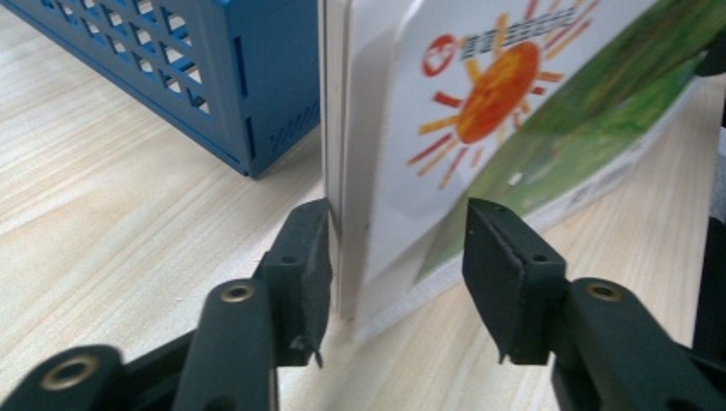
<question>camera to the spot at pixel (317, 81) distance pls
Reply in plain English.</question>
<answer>179 millimetres, roughly.</answer>
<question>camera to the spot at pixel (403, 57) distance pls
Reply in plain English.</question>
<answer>63 millimetres, roughly.</answer>
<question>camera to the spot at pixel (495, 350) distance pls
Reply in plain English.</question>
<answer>154 millimetres, roughly.</answer>
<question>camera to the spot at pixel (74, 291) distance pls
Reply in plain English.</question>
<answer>143 millimetres, roughly.</answer>
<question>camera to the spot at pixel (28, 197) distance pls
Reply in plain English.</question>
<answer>159 millimetres, roughly.</answer>
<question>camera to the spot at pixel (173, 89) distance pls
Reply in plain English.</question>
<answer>171 millimetres, roughly.</answer>
